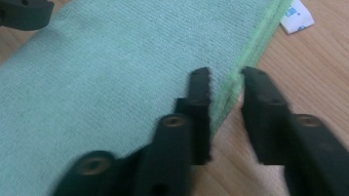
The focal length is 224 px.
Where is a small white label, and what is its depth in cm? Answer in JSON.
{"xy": [297, 14], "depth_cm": 14.9}
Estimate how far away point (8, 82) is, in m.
0.112
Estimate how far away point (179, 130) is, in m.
0.065
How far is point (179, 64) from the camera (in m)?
0.111
